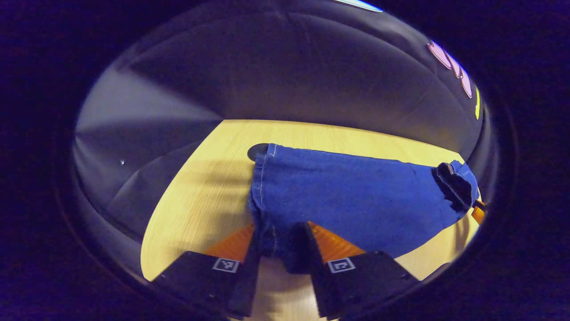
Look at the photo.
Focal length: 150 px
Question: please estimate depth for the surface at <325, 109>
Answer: 287 mm.

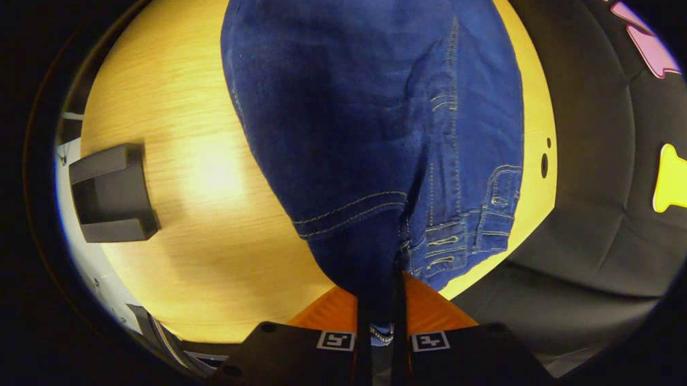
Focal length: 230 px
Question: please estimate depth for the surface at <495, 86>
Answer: 174 mm.

